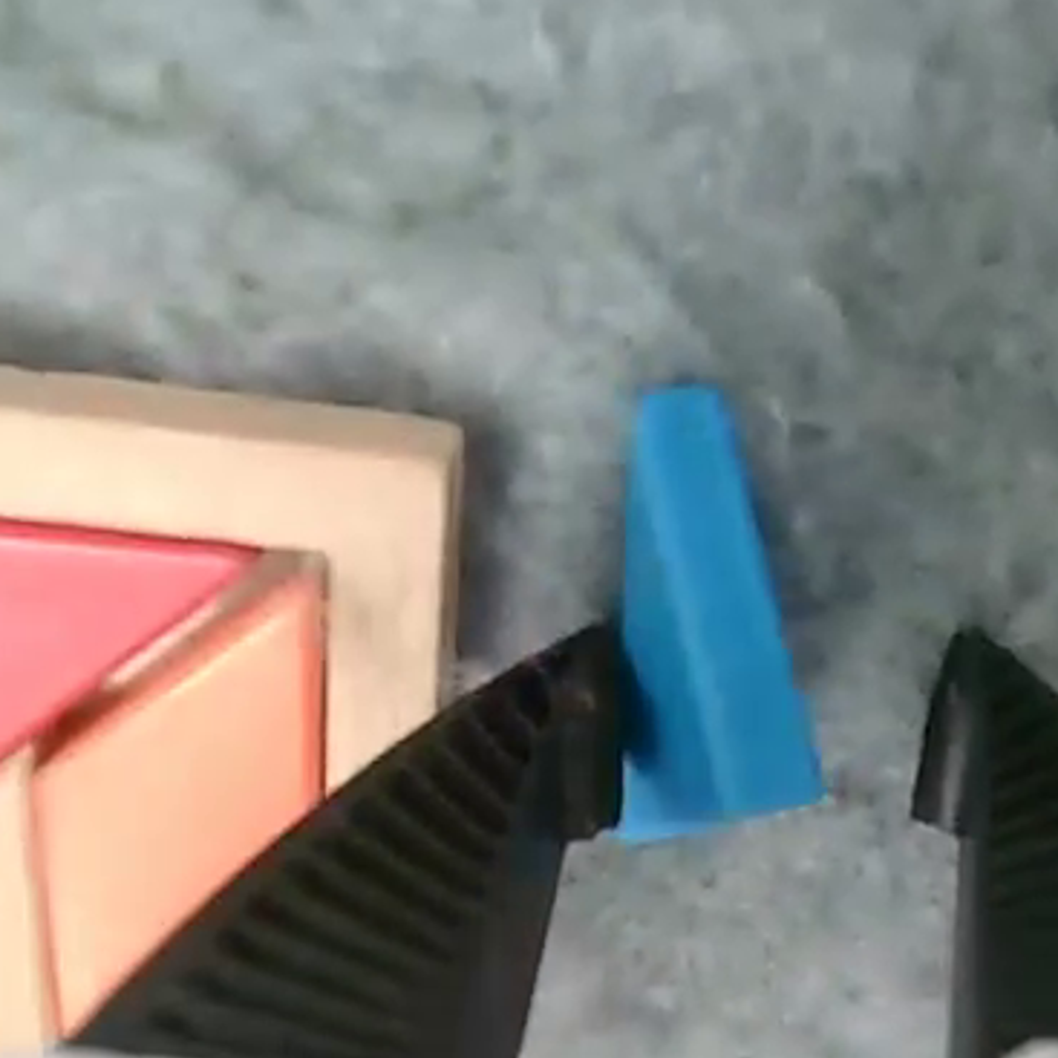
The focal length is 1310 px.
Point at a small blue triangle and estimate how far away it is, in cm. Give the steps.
Position in the image: (716, 722)
Endpoints: (720, 393), (720, 825)
Span in the image = 825 − 393 = 432 px
Actual span ≈ 3.6 cm
Distance from the camera = focal length × actual span ÷ span in the image = 1310 × 3.6 ÷ 432 = 10.9 cm
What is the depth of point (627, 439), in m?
0.110
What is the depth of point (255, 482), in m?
0.105
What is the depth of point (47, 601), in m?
0.109
